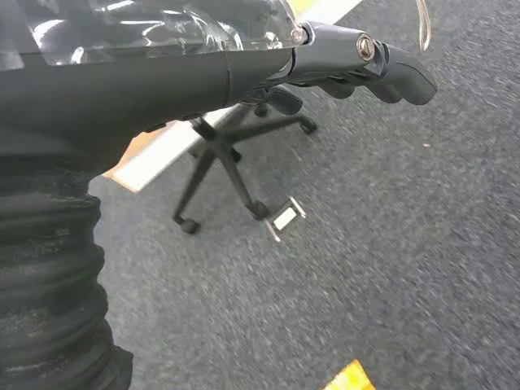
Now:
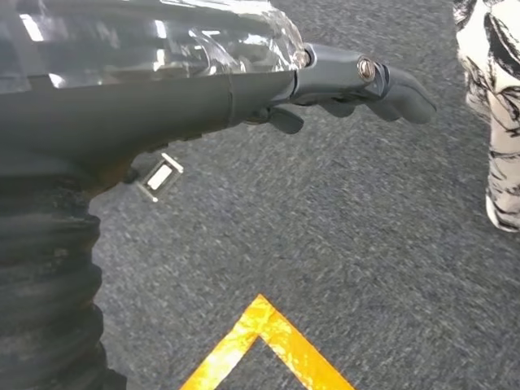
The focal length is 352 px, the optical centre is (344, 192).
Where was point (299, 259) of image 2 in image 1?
[401, 332]
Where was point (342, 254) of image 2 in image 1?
[449, 338]
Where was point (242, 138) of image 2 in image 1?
[363, 193]
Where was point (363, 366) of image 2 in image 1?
out of view
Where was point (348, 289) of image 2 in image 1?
[452, 383]
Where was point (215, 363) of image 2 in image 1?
out of view
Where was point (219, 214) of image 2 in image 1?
[330, 265]
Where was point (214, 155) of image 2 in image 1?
[335, 206]
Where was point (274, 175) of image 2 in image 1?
[389, 236]
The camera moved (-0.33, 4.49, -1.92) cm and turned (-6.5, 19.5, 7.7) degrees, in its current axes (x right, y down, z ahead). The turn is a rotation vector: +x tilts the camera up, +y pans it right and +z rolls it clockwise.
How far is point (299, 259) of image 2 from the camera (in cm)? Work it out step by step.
Same point in image 1: (401, 332)
Lens distortion: small
Corrected for the turn = (401, 332) rotated by (6.5, -19.5, -7.7) degrees = (295, 286)
Parallax in y = 286 - 259 = 27 px
Pixels from centre = 286 - 192 = 94 px
Depth = (focal length × move down - pixels from centre × move ahead) / parallax = (352 × 4.49 - 94 × (-1.92)) / 27 = (1580.48 - (-180.48)) / 27 = 1760.96 / 27 = 65.2 cm
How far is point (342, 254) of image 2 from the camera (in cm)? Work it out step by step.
Same point in image 1: (449, 338)
Lens distortion: small
Corrected for the turn = (449, 338) rotated by (6.5, -19.5, -7.7) degrees = (339, 281)
Parallax in y = 281 - 254 = 27 px
Pixels from centre = 281 - 192 = 89 px
Depth = (focal length × move down - pixels from centre × move ahead) / parallax = (352 × 4.49 - 89 × (-1.92)) / 27 = (1580.48 - (-170.88)) / 27 = 1751.36 / 27 = 64.9 cm
